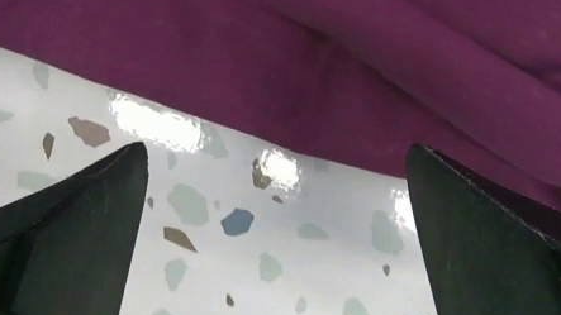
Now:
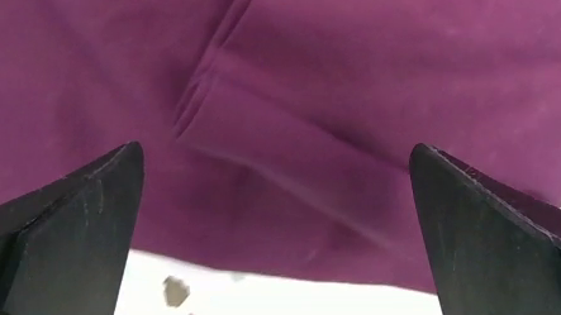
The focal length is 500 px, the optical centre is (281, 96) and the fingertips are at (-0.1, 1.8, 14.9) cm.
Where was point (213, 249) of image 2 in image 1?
[298, 134]
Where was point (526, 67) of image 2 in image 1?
out of view
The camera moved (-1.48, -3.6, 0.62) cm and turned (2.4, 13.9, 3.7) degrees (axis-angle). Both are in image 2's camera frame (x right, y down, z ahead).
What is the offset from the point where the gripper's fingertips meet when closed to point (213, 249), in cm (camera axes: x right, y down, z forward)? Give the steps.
Same point in image 1: (298, 134)
Lens distortion: small
With the camera's turn undone = (298, 134) rotated by (-2.4, -13.9, -3.7) degrees = (178, 159)
Shift in y = 159 − 249 = -90 px
Pixels from centre = 159 − 96 = 63 px
Depth = (focal length × move down − pixels from centre × move ahead) / shift = (500 × (-3.6) − 63 × 0.62) / (-90) = (-1800 − 39.06) / (-90) = -1839.06 / (-90) = 20.4 cm
Right of the camera = (x − centre x) × depth / focal length = (213 − 281) × 20.4 / 500 = -2.8 cm
Down from the camera = (y − centre y) × depth / focal length = (249 − 96) × 20.4 / 500 = 6.2 cm
From the fingertips = (right, down, depth) − fingertips = (-2.8, 6.2, 20.4) − (-0.1, 1.8, 14.9) = (-2.7, 4.4, 5.5) cm
Is that point where the fingertips would close? no
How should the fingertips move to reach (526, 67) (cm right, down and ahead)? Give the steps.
Same point in image 1: out of view, so can't triangulate
Estimated depth ≈ 16.6 cm
Right of the camera = (x − centre x) × depth / focal length = (526 − 281) × 16.6 / 500 = 8.1 cm
Down from the camera = (y − centre y) × depth / focal length = (67 − 96) × 16.6 / 500 = -1.0 cm
From the fingertips = (right, down, depth) − fingertips = (8.1, -1.0, 16.6) − (-0.1, 1.8, 14.9) = (8.2, -2.8, 1.7) cm
Is that point where the fingertips would close? no
